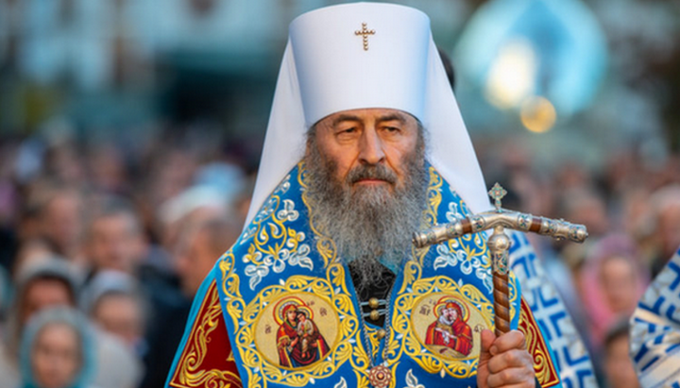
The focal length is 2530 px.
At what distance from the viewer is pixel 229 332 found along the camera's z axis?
8182 mm

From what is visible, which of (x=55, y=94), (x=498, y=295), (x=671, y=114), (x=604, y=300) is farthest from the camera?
(x=55, y=94)

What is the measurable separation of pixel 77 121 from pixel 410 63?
5874 centimetres

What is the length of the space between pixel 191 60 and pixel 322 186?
2475 inches

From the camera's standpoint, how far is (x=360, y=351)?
8141 millimetres

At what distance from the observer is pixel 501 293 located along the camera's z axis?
732cm

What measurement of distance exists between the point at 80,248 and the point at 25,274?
357 centimetres

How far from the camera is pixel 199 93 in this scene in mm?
70341

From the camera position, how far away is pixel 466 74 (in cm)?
4737

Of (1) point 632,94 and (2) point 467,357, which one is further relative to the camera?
(1) point 632,94

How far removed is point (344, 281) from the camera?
836 centimetres

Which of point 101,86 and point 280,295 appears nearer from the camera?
point 280,295

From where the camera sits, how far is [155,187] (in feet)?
88.0

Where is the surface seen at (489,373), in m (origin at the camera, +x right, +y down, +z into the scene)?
(0.43, 0.52, 7.28)

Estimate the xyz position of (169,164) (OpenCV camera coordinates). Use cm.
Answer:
(-194, -33, 2882)

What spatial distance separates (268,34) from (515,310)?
68.9 m

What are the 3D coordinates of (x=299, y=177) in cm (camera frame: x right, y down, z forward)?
(-14, -6, 873)

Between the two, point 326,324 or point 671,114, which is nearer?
point 326,324

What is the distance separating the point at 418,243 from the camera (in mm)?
7149

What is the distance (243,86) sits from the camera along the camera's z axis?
72.0 m

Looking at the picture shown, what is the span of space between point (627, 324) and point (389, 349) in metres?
4.82

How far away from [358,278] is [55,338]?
12.1ft

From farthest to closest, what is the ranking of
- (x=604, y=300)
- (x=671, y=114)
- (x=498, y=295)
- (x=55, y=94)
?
(x=55, y=94), (x=671, y=114), (x=604, y=300), (x=498, y=295)
